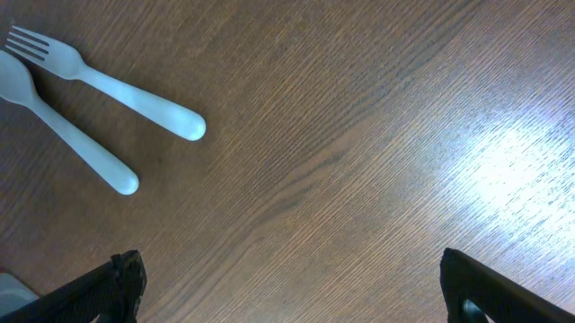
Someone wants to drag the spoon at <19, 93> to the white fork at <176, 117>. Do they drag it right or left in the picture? right
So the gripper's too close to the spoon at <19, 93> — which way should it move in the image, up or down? down
